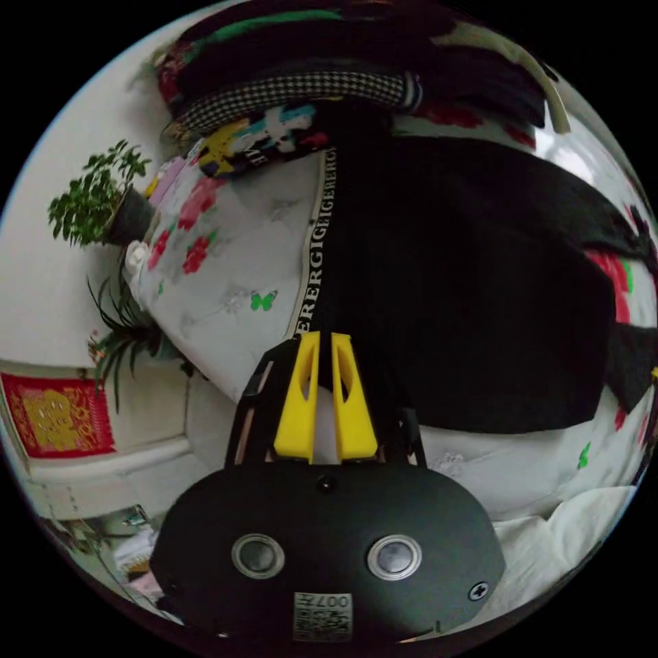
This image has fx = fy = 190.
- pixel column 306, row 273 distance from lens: 232 mm.
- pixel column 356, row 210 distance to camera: 216 mm.
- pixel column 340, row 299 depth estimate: 218 mm.
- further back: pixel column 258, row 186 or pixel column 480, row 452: Pixel column 258, row 186.
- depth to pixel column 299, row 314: 228 mm.
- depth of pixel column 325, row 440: 202 mm.
